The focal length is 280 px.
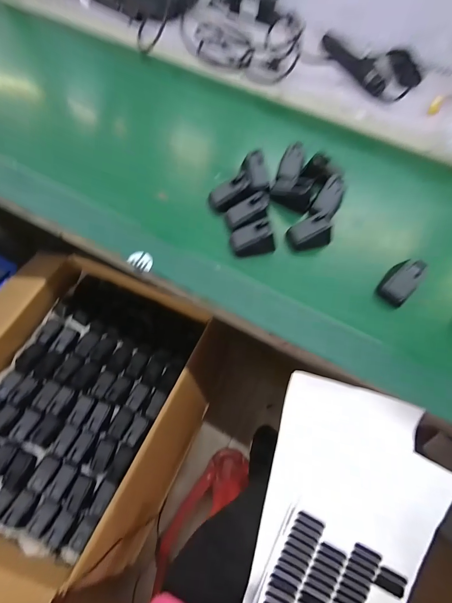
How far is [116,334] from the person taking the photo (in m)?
0.722

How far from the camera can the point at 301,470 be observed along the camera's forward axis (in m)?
0.365

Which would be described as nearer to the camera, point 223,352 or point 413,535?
point 413,535

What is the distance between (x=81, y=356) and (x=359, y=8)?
0.981m

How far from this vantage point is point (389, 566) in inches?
13.61

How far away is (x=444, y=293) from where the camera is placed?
1.316 metres

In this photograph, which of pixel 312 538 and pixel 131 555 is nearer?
pixel 312 538

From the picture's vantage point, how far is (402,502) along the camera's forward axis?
36.5 centimetres

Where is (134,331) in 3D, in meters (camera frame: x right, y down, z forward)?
(-0.237, 0.077, 0.738)

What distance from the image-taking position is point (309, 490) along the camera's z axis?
35.6cm

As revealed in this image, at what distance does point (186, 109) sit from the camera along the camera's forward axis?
49.45 inches

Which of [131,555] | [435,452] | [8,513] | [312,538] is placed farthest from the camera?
[435,452]

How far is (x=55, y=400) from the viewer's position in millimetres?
632

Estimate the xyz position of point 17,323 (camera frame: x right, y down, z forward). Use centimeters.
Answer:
(-47.5, 4.9, 65.0)

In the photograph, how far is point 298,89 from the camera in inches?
26.55

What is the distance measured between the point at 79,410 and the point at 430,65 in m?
1.043

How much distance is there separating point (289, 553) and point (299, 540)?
18mm

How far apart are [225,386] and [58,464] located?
1.402 feet

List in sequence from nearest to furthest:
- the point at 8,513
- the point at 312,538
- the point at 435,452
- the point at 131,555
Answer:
1. the point at 312,538
2. the point at 8,513
3. the point at 131,555
4. the point at 435,452

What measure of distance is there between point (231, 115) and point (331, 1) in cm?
66.0

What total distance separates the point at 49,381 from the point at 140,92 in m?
1.146

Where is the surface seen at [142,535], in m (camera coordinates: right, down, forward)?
(-0.196, 0.549, 0.669)

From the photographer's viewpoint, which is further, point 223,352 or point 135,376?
point 223,352
